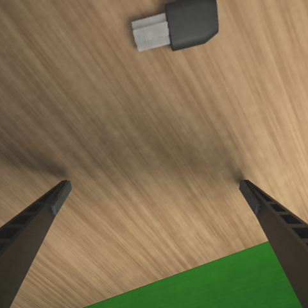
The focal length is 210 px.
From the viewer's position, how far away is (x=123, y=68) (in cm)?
10.7

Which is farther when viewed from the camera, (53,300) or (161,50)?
(53,300)

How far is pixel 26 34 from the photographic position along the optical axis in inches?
4.02

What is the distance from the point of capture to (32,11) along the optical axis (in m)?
0.098

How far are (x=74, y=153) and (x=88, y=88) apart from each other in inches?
1.60

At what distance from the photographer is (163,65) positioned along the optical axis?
0.345ft

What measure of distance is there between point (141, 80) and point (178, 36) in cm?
2.8

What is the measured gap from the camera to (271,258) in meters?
0.141

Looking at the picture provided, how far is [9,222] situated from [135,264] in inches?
4.36

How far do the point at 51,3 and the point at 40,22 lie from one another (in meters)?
0.010

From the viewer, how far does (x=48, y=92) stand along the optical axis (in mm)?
114

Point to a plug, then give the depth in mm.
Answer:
(178, 26), 88 mm

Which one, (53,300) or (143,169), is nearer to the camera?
(143,169)

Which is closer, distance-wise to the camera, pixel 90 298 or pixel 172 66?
pixel 172 66

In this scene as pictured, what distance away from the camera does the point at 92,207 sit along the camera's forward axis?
0.147m

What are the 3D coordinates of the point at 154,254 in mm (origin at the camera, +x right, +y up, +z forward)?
(0, -79, 165)

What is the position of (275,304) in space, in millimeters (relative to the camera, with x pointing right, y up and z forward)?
(69, -86, 121)

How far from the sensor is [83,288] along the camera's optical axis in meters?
0.189
